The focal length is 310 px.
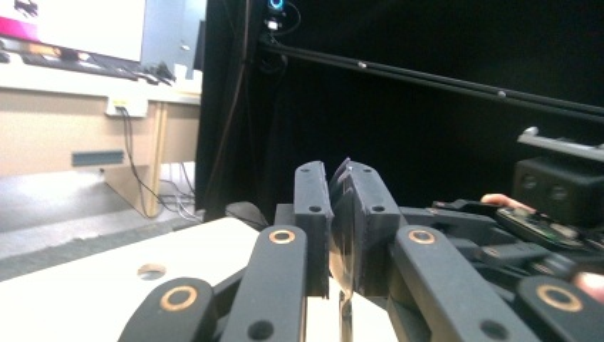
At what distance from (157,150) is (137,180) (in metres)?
0.180

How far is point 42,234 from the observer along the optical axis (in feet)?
4.484

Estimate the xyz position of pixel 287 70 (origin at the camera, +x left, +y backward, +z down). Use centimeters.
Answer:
(7.4, -149.4, -48.7)

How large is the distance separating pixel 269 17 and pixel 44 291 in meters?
1.327

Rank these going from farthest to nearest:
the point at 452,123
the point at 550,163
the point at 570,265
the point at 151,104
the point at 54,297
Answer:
the point at 151,104
the point at 452,123
the point at 54,297
the point at 550,163
the point at 570,265

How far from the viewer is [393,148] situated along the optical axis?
121.0cm

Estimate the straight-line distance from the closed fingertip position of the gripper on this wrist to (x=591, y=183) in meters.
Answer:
0.158

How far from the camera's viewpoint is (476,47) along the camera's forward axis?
39.38 inches

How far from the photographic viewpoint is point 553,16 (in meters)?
0.883

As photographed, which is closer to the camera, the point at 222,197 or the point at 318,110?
the point at 318,110

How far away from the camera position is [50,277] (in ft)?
1.454

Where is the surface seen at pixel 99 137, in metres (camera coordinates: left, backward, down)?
(0.904, -1.365, -0.150)

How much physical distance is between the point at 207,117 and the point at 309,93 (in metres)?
0.491

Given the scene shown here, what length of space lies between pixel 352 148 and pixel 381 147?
0.128m

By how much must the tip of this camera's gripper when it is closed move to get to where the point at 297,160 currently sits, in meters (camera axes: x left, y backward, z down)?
(0.035, -1.394, -0.061)

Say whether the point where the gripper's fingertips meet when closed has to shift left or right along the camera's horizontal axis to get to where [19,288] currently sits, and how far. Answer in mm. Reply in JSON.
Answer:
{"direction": "left", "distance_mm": 391}

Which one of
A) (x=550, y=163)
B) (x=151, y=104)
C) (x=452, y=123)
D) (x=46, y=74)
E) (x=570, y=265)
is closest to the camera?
(x=570, y=265)

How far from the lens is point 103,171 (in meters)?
1.972

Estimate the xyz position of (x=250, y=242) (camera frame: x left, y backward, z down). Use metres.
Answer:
(0.111, -0.654, 0.152)

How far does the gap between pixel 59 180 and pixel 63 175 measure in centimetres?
6.8

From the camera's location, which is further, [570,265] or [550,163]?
[550,163]

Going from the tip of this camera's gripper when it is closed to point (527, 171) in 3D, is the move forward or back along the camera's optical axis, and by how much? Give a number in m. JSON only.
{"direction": "forward", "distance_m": 0.082}

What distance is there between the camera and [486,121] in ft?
3.315

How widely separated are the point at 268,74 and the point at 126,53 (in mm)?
799

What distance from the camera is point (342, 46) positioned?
1283mm

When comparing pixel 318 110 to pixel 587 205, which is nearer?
pixel 587 205

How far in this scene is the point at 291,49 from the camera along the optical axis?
4.581 ft
